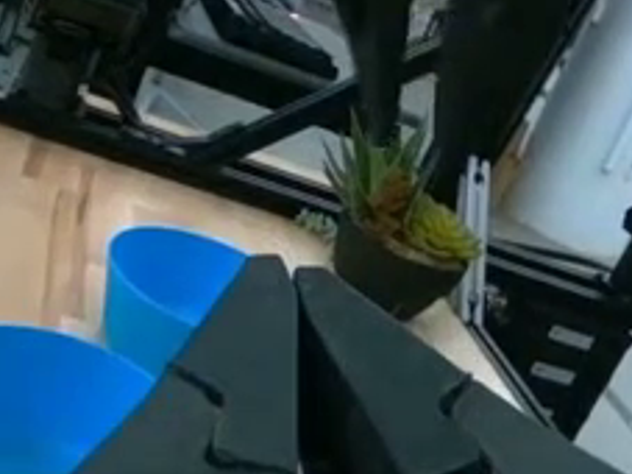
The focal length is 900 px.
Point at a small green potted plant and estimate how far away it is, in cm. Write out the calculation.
Location: (407, 246)
Edges: (347, 141), (430, 303)
Size in the image = sqrt((430 - 347)**2 + (303 - 141)**2) = 182 px
Real size ~ 17.5 cm
Depth = focal length * real size / size in the image = 900 * 17.5 / 182 = 86.5 cm
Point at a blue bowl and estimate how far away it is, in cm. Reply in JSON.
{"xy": [18, 397], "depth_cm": 38.4}
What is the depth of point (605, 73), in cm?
443.9
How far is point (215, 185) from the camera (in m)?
1.05
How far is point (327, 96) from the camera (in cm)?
102.5
